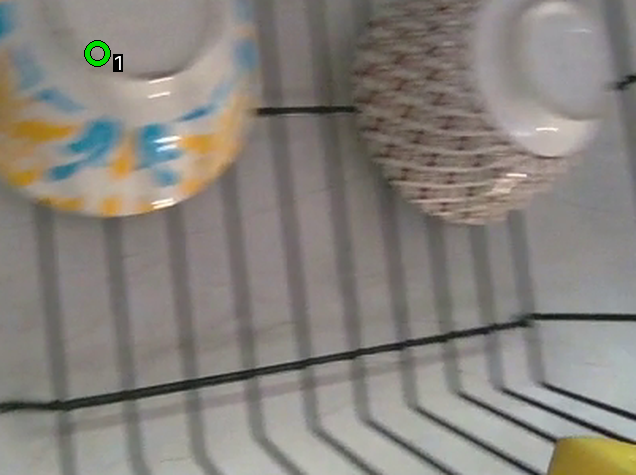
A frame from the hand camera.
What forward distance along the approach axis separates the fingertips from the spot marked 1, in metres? 0.123 metres
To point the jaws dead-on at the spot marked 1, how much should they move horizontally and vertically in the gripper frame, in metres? Left by 0.039 metres, then up by 0.041 metres
